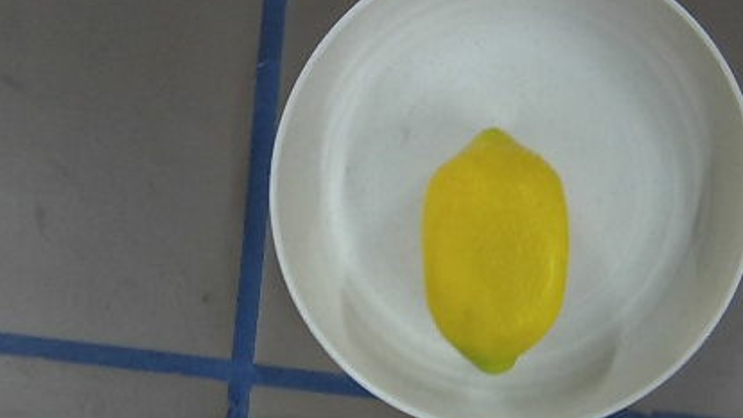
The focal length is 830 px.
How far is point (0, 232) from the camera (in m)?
0.36
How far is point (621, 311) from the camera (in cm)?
36.7
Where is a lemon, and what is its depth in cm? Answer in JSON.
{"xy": [494, 219], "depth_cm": 31.0}
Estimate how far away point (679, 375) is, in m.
0.38
